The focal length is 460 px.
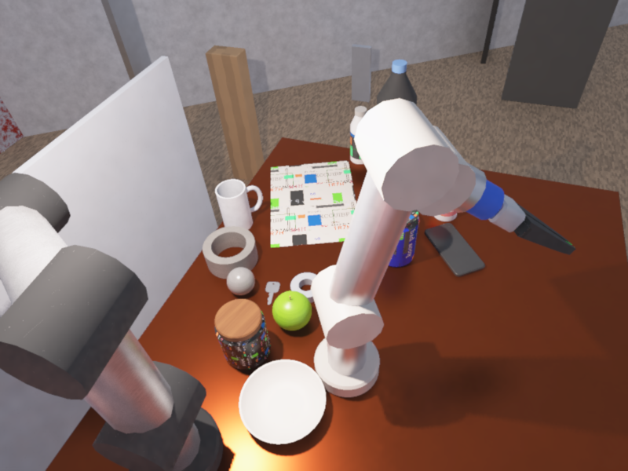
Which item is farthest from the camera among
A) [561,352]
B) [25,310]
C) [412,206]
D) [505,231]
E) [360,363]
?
[505,231]

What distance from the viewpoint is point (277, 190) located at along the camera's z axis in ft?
3.872

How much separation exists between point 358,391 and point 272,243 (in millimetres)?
405

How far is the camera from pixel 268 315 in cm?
91.2

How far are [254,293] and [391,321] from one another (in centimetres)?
28.3

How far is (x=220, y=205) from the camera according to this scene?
103.1cm

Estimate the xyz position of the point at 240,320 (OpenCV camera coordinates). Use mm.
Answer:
(-124, 144, 781)

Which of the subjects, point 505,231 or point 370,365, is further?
point 505,231

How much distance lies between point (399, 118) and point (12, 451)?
117.8 centimetres

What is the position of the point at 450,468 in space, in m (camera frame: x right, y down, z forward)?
(0.206, 0.353, 0.698)

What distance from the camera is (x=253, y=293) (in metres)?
0.952

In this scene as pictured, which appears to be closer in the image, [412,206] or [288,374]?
[412,206]

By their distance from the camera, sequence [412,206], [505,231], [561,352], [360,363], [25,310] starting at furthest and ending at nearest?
[505,231]
[561,352]
[360,363]
[412,206]
[25,310]

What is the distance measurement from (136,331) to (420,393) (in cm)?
98.7

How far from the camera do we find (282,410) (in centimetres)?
77.3

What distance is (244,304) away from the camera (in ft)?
2.636

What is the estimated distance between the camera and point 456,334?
858 millimetres

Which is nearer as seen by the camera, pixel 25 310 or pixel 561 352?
pixel 25 310

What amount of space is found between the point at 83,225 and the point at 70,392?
787 millimetres

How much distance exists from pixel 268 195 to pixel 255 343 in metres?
0.477

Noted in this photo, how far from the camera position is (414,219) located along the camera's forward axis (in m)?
0.894

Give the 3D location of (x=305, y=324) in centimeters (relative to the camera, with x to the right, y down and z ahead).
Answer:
(-1.6, 16.8, 86.7)

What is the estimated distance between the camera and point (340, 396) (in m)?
0.787
